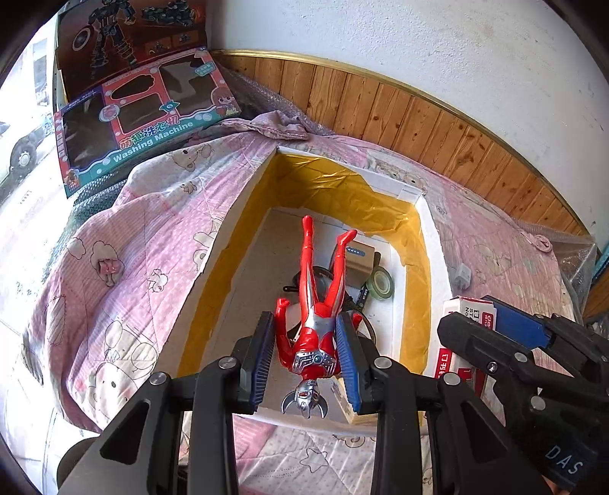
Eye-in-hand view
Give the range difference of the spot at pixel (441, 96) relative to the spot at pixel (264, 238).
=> By about 9 cm.
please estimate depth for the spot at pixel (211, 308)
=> Looks like 21 cm.
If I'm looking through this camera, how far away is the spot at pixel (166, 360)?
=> Close to 13 cm.
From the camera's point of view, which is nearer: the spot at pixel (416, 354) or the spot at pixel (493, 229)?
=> It's the spot at pixel (416, 354).
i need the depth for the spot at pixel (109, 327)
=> Looks like 22 cm.
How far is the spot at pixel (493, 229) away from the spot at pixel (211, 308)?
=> roughly 74 cm
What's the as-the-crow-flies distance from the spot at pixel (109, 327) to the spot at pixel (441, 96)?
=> Close to 85 cm.
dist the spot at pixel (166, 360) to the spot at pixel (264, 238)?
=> It's about 24 cm.
